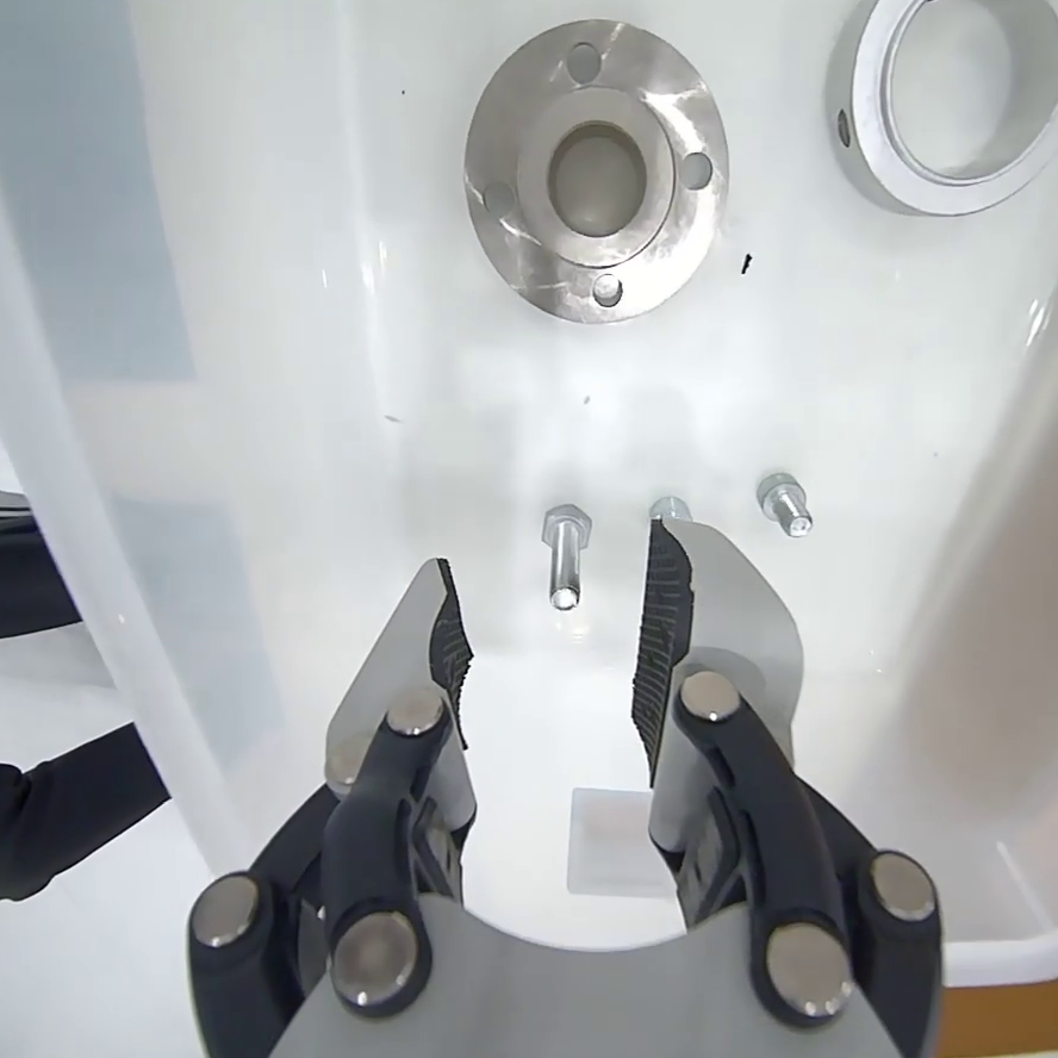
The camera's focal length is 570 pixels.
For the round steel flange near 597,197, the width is 56 millimeters.
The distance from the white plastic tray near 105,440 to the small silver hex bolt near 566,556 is 110 millimeters.
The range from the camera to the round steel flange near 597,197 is 111 millimeters.
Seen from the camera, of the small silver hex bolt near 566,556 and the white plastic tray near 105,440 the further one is the small silver hex bolt.
